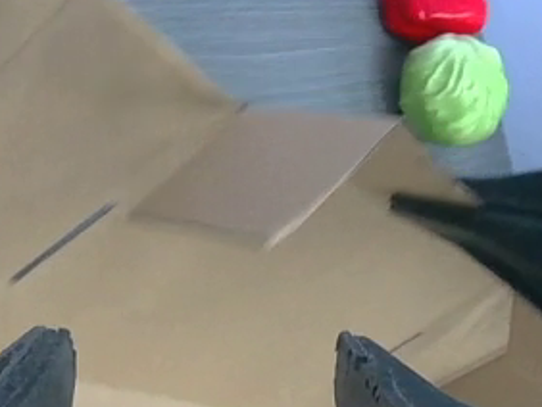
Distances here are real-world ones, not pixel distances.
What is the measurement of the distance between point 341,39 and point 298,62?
6.4 centimetres

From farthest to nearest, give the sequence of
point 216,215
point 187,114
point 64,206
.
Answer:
point 64,206 > point 187,114 > point 216,215

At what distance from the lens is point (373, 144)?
0.202m

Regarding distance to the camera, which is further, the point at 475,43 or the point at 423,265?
the point at 475,43

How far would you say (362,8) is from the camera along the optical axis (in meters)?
0.695

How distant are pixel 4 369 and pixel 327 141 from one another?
122 mm

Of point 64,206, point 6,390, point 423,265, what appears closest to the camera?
point 6,390

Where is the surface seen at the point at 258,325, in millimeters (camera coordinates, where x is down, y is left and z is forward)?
(61, 7, 374)

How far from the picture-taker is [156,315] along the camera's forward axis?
34.8cm

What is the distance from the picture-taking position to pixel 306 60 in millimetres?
629

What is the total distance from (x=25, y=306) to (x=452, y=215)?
17.8 centimetres

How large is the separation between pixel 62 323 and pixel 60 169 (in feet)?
0.355

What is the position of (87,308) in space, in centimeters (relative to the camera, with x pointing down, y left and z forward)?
(4.6, 8.1, 32.8)

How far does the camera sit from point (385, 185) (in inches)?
10.78

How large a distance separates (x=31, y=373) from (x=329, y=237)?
0.208m

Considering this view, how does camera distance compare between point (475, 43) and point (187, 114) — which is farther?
point (475, 43)

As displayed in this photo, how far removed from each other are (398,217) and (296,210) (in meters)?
0.114

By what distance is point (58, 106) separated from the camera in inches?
8.95

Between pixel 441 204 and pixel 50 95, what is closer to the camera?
pixel 50 95

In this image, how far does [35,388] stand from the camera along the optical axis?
0.112m

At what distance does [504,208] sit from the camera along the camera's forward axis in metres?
0.252

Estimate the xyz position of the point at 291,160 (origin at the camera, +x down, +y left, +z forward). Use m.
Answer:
(-0.012, -0.005, 0.212)

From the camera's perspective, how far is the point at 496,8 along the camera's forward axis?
0.878 meters
